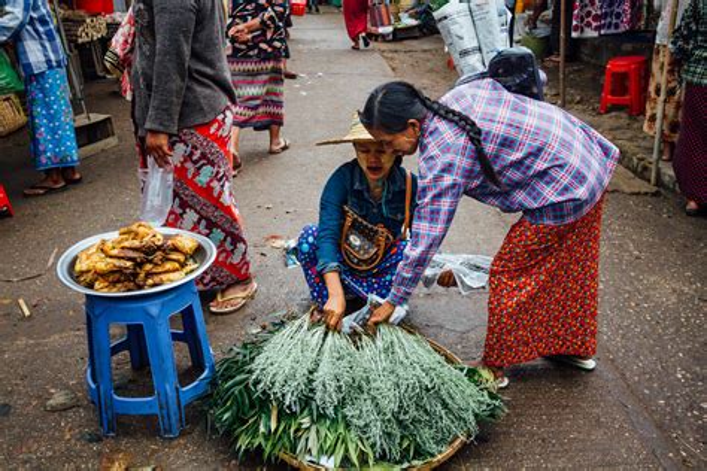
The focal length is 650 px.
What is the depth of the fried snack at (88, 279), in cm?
229.9
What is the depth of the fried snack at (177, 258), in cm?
242.6
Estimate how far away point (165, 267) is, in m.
2.37
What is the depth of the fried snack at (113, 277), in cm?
229.9
